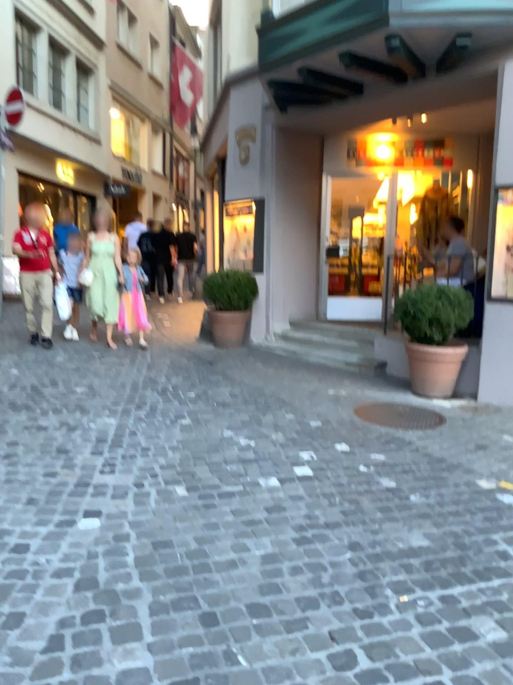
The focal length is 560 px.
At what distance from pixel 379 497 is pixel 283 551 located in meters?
0.79

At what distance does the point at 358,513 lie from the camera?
9.23 feet

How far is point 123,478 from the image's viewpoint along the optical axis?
3.12m

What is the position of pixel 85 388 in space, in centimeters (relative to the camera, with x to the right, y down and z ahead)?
(-139, 43, 461)

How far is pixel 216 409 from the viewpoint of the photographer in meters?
4.40

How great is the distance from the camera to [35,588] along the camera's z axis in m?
2.09

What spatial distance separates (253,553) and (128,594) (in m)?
0.56

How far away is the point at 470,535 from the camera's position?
8.59ft

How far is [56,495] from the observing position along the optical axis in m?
2.89

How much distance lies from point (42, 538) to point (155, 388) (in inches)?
93.0

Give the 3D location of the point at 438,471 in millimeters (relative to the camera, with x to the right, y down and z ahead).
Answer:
(1098, 816, 3395)

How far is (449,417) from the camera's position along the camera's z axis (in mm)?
4500

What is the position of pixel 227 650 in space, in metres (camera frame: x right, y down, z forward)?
(-0.09, 0.98, 1.75)

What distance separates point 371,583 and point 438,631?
33 centimetres

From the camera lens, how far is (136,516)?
2.68 m

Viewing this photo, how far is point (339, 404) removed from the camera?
4.63 metres

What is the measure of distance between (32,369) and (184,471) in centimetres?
230

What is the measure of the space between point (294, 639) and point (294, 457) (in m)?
1.70
